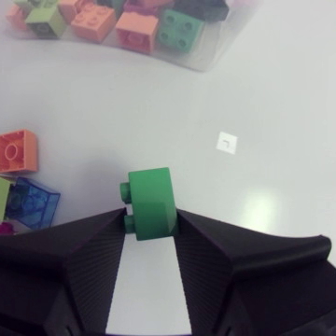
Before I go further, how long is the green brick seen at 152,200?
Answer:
3.3 centimeters
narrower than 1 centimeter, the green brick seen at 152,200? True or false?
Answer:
False
